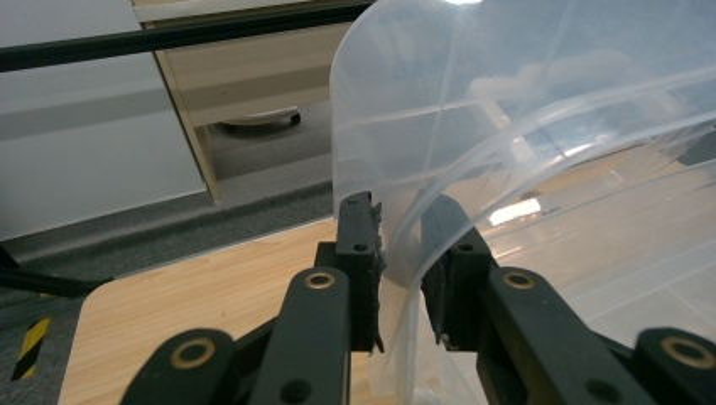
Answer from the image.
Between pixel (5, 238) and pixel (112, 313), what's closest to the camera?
pixel (112, 313)

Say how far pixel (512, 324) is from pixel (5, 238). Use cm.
171.5

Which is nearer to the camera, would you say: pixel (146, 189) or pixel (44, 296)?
pixel (44, 296)

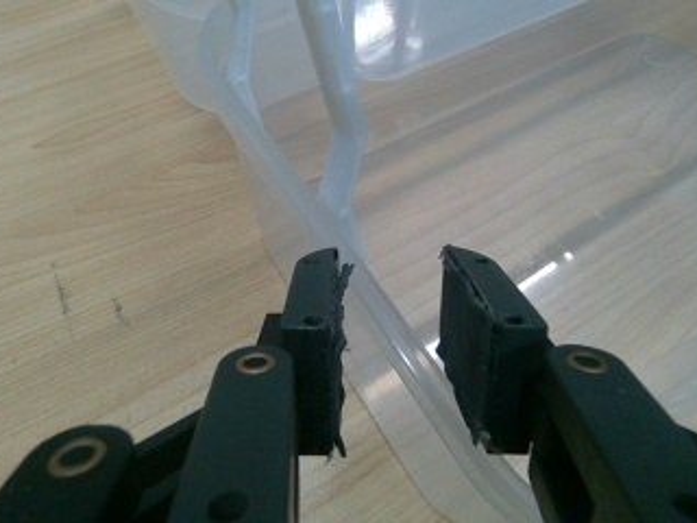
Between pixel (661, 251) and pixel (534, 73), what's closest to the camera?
pixel (661, 251)

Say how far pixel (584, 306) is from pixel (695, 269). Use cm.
6.2

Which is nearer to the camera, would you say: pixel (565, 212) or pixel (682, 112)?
pixel (565, 212)

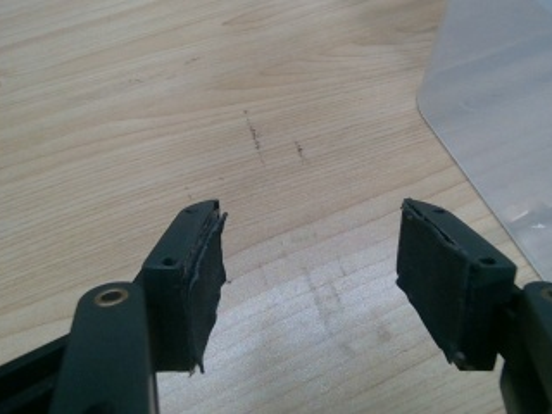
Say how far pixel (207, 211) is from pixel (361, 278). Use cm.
9.7

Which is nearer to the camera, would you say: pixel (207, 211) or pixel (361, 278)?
pixel (207, 211)

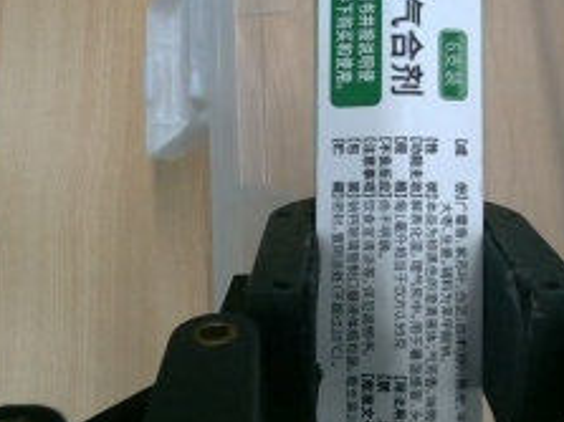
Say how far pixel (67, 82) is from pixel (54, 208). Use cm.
6.5

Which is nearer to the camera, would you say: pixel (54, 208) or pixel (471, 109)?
pixel (471, 109)

